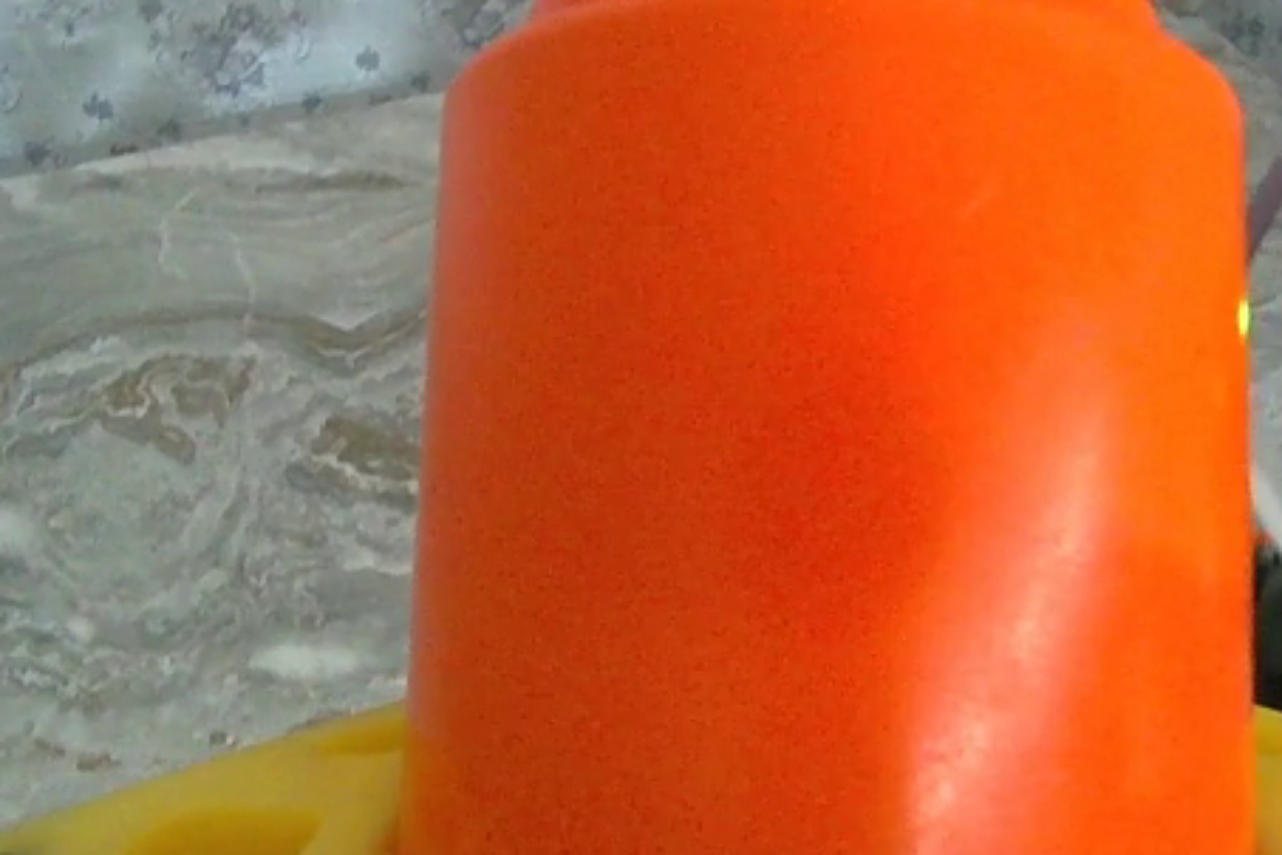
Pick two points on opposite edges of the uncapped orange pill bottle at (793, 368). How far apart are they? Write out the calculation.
True size ≈ 4.8 cm
Edges: (428, 368), (1246, 368)
Size in the image = 1246 - 428 = 818 px
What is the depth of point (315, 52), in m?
0.51
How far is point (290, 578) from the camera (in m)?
0.39
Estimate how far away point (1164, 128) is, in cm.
6.1
